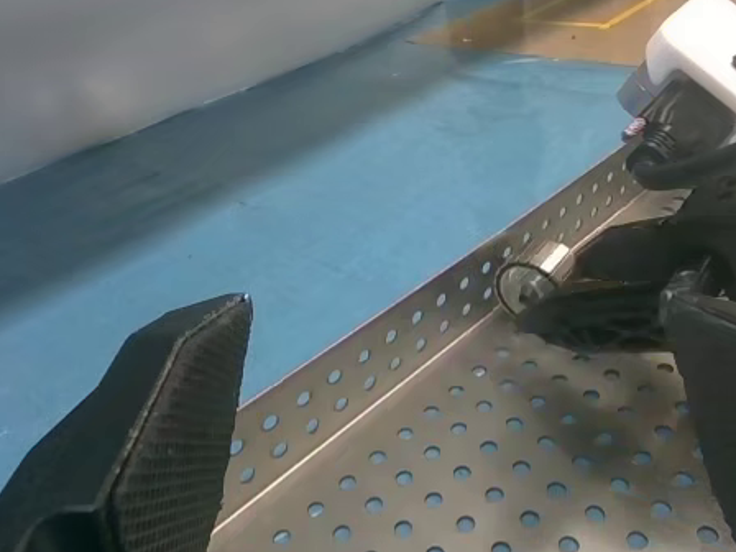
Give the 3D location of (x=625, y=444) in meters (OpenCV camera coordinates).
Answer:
(0.092, 0.060, 0.229)

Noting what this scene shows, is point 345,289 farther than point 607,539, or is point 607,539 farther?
point 345,289

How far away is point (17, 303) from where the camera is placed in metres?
0.393

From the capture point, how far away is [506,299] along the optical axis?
0.968 ft

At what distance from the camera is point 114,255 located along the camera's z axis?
42.0 centimetres

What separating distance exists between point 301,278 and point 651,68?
22.3cm

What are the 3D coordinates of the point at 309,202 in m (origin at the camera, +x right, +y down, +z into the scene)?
(-0.039, -0.050, 0.435)

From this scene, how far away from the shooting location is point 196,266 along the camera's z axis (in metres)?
0.389

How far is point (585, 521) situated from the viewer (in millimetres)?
207

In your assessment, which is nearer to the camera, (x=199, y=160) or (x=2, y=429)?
(x=2, y=429)

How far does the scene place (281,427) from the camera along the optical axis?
0.243 meters

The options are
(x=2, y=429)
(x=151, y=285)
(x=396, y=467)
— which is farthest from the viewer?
(x=151, y=285)

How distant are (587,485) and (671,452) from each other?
33 millimetres

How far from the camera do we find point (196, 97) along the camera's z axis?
633 millimetres

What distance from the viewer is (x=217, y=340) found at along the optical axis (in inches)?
3.55

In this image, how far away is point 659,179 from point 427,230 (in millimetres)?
205

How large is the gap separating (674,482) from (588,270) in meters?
0.086

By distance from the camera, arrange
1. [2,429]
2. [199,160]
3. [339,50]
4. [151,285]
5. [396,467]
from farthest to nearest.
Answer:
[339,50]
[199,160]
[151,285]
[2,429]
[396,467]

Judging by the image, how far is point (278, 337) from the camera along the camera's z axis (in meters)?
0.319

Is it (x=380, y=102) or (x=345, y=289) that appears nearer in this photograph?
(x=345, y=289)

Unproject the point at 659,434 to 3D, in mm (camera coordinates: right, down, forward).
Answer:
(105, 57, 230)

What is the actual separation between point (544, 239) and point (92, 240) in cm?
30.5
